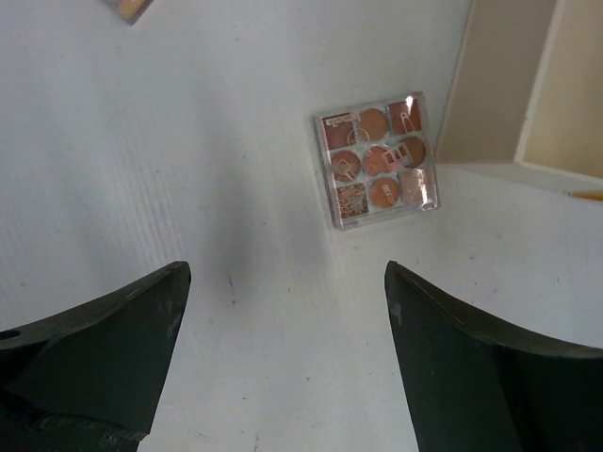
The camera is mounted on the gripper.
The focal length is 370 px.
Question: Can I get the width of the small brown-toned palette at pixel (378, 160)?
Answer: About 0.069 m

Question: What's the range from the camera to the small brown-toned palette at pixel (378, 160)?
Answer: About 0.221 m

